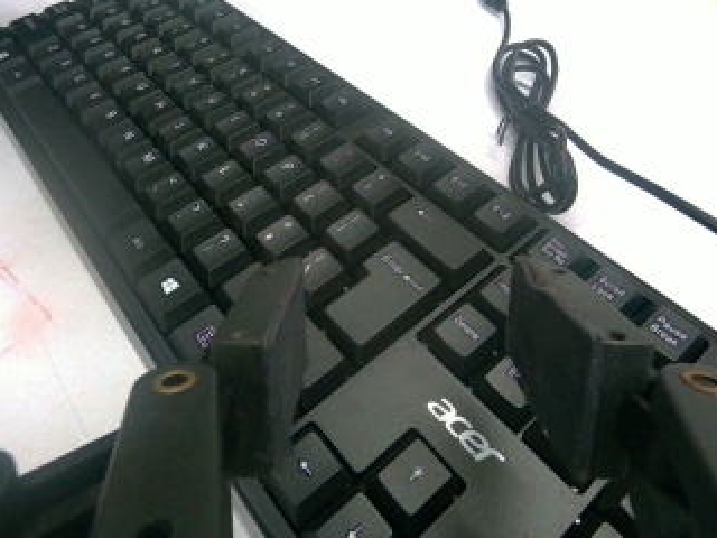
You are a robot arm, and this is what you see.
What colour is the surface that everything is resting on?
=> White
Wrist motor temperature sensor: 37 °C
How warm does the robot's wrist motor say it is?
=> The wrist motor temperature is 37 °C.
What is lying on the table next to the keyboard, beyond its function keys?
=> A coiled black cable
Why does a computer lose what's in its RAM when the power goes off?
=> Ordinary RAM is volatile, so it needs constant power to hold its data.
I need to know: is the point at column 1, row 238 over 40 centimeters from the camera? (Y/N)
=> N
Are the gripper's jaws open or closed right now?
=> Open
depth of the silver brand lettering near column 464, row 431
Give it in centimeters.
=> ~12.6 centimeters
